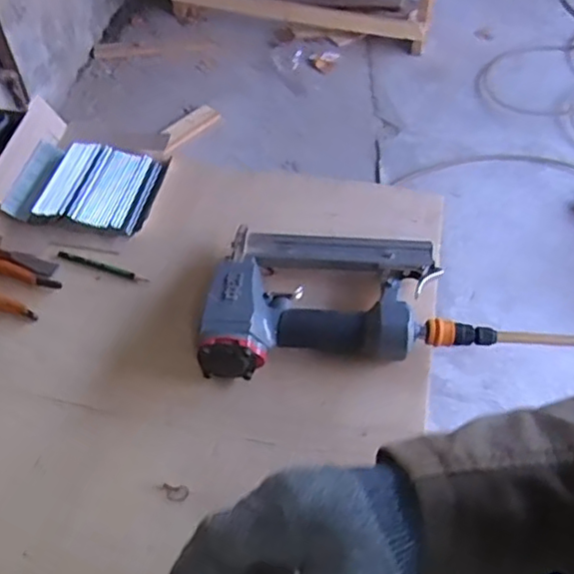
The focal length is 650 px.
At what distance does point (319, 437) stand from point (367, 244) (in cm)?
21.5

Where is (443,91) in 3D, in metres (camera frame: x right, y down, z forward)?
(0.432, -0.537, 1.777)

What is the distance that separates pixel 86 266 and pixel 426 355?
1.189 feet

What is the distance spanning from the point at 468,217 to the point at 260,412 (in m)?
1.071

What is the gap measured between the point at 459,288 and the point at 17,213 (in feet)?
3.061

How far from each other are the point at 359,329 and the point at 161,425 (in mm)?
198

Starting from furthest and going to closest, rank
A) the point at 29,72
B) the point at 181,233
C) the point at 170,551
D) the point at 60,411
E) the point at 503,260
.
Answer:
the point at 29,72 → the point at 503,260 → the point at 181,233 → the point at 60,411 → the point at 170,551

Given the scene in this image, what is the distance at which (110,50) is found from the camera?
1.862m

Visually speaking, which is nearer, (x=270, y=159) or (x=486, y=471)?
(x=486, y=471)

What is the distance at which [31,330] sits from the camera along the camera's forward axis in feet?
2.091

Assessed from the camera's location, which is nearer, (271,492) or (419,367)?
(271,492)

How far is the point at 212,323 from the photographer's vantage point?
0.578m

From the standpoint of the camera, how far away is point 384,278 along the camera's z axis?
652 mm

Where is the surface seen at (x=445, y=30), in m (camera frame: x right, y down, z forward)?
(0.444, -0.714, 1.805)

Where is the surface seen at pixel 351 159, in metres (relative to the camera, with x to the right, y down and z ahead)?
(0.170, -0.331, 1.688)

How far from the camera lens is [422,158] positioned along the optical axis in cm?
161.1

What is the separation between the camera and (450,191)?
61.36 inches

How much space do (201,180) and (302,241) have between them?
0.165m

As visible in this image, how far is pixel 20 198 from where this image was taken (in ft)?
2.429

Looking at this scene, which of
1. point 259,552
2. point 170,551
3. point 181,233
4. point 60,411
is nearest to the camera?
point 259,552

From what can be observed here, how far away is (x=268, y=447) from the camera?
0.564 m

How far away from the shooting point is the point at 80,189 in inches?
28.88

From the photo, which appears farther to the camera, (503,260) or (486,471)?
(503,260)
